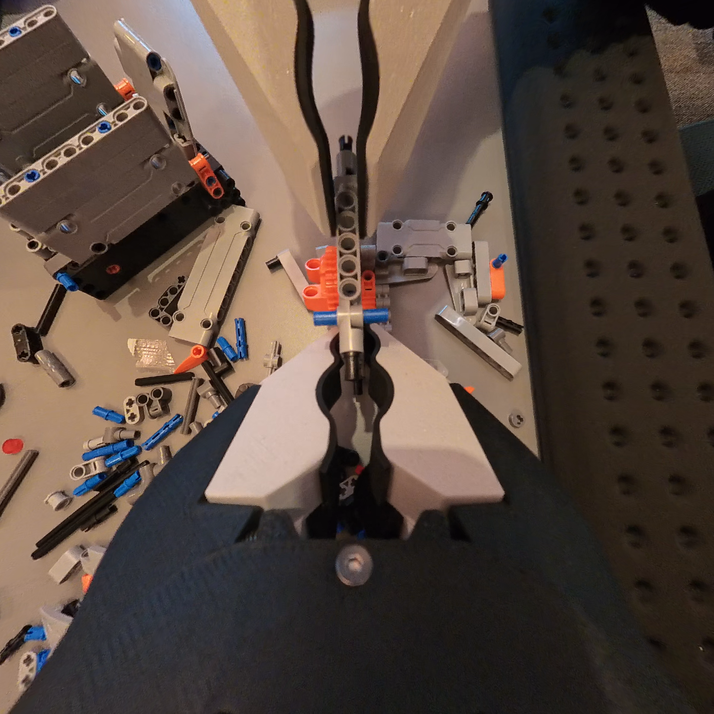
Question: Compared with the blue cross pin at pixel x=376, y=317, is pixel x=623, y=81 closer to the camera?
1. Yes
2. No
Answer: 2

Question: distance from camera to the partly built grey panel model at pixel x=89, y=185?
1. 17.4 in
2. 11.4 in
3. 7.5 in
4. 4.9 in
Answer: 4

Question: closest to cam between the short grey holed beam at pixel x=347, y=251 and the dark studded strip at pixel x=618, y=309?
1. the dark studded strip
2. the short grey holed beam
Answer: 2

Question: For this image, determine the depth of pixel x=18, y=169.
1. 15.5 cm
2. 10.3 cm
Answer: 1

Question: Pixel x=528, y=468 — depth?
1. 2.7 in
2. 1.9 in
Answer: 1

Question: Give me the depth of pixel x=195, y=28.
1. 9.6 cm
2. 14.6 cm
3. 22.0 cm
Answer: 3

